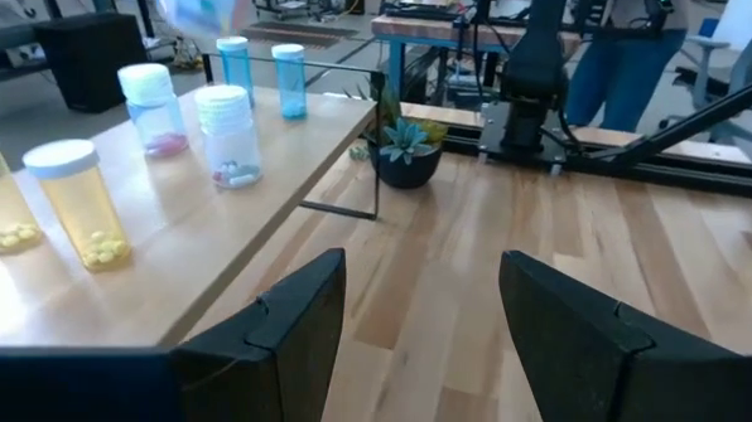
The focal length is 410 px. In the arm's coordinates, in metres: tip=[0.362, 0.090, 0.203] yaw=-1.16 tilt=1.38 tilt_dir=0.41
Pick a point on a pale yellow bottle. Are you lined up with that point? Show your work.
Pale yellow bottle: at (61, 163)
Going straight down, the gripper lands: below the picture
Gap right in the picture ~ -0.157 m
Gap up in the picture ~ 0.075 m
Picture right, in the arm's axes = (cos(yaw), sin(yaw)) = (cos(-1.16), sin(-1.16)) = (0.399, -0.917)
Picture up, in the arm's axes = (-sin(yaw), cos(yaw)) = (0.917, 0.399)
Move = gap right * picture right + gap up * picture up = -0.157 * (0.399, -0.917) + 0.075 * (0.917, 0.399) = (0.006, 0.174) m
New position = tip + move = (0.362, 0.090) + (0.006, 0.174) = (0.368, 0.264) m
Distance to move = sqrt(0.006**2 + 0.174**2) = 0.174 m
Lined up (within 0.02 m)? 0.174 >= 0.02, so no
